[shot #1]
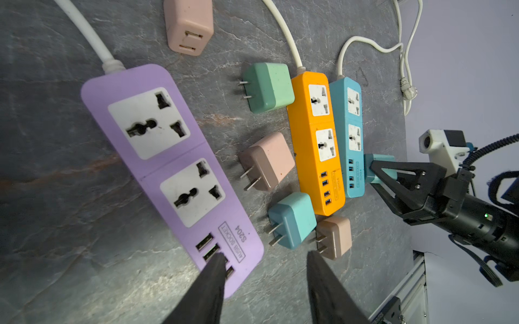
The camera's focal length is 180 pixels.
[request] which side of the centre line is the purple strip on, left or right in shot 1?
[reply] Left
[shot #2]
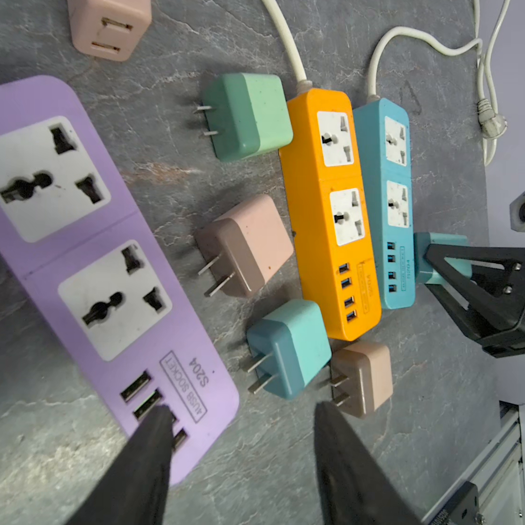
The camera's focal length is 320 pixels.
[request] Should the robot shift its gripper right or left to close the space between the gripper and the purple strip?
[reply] Left
